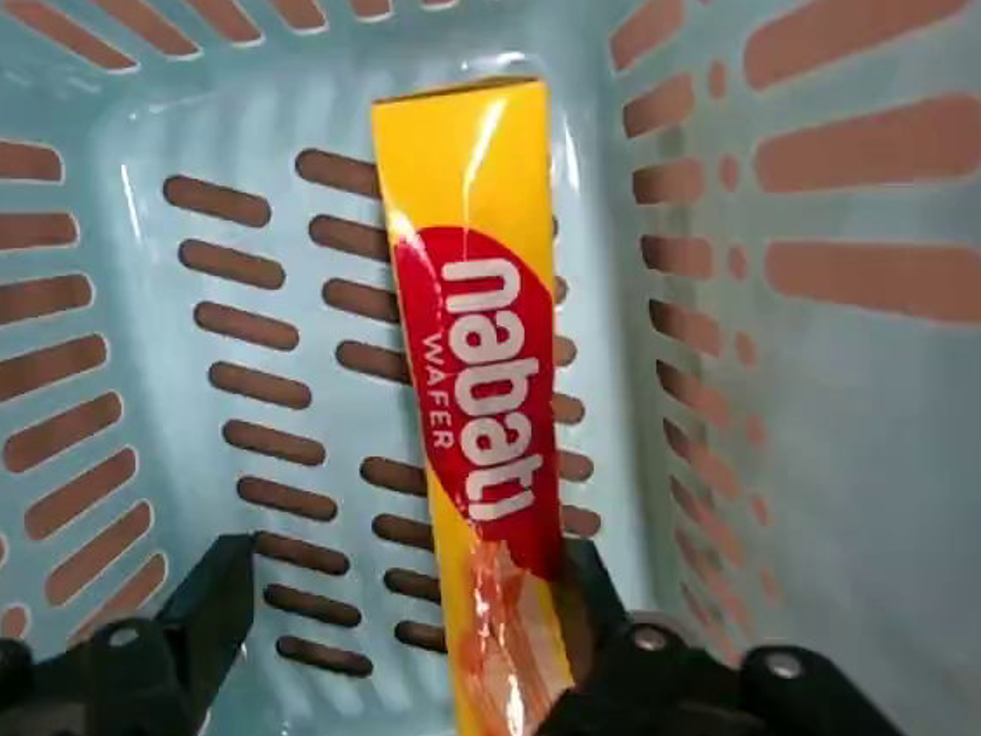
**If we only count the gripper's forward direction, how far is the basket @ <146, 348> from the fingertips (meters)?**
approximately 0.080 meters

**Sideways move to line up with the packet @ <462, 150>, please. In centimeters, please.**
right 1.2 centimeters

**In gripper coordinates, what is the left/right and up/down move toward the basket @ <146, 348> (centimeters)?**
left 9.6 centimeters / up 3.8 centimeters

